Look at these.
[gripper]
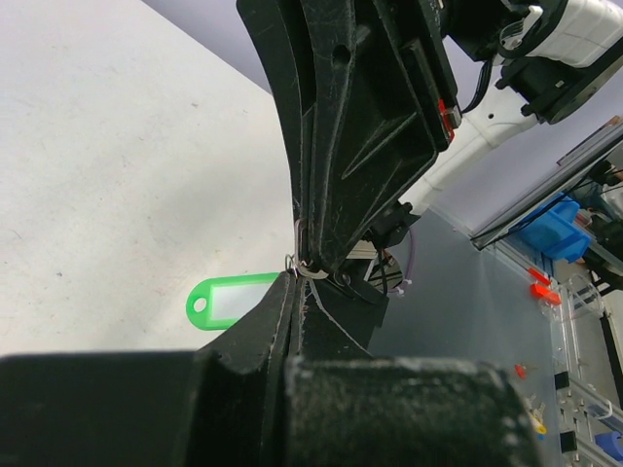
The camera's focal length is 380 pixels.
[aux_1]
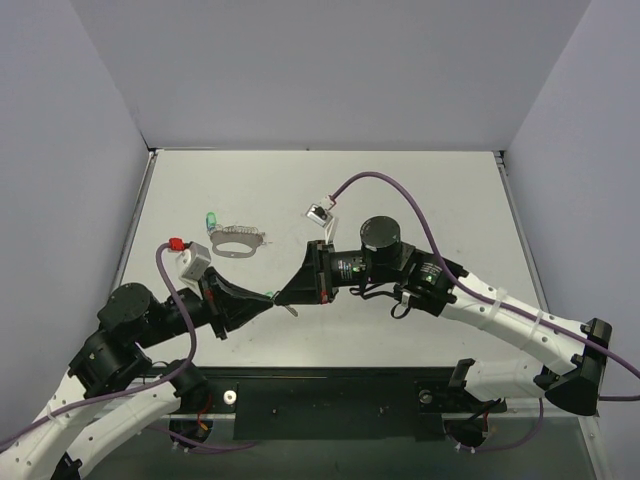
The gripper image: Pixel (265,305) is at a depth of 0.11 meters.
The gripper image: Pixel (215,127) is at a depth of 0.69 meters.
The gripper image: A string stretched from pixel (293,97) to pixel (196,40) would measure 0.83 meters.
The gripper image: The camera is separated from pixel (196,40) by 0.85 meters.
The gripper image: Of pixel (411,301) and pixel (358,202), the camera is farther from pixel (411,301).
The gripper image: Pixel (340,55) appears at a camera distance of 0.14 meters.
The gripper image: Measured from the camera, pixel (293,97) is 0.16 meters away.
